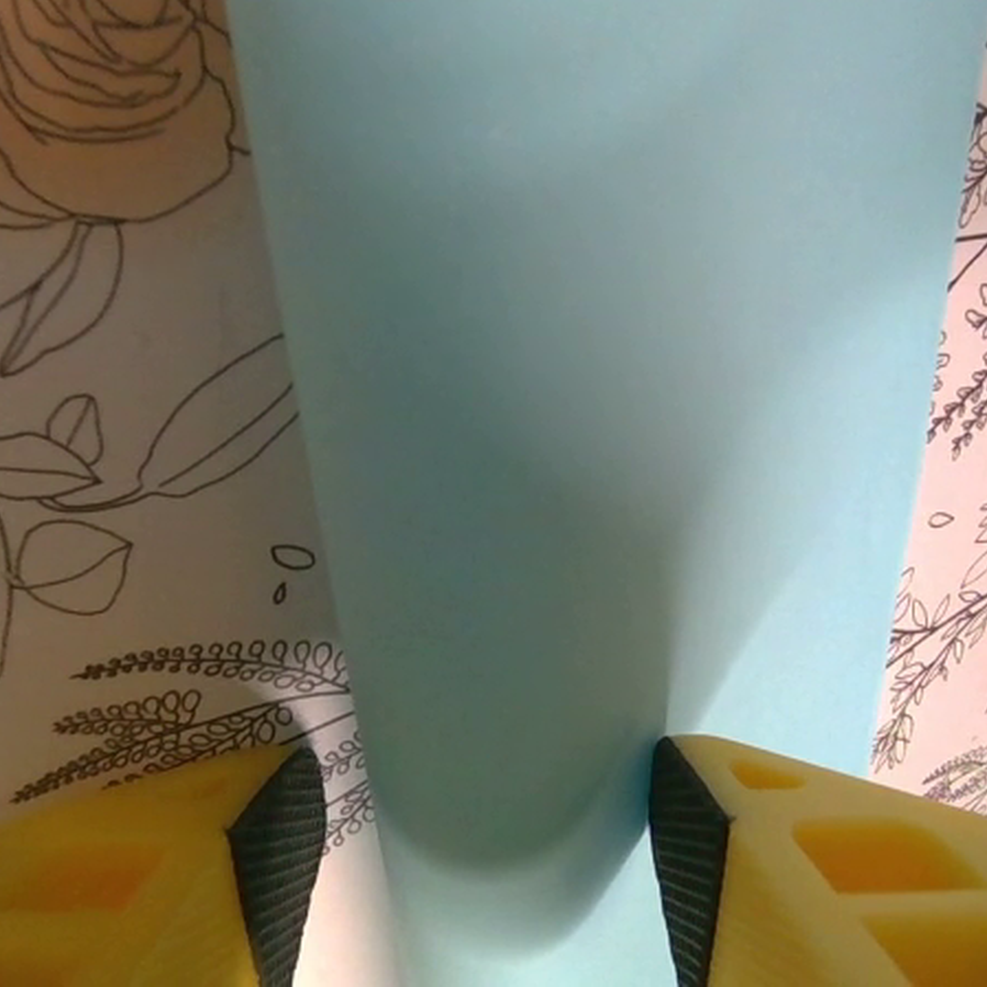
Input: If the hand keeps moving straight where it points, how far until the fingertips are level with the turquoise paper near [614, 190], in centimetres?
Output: About 1.2 cm
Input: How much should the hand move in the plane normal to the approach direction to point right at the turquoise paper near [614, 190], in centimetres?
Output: Right 1.2 cm, up 6.0 cm
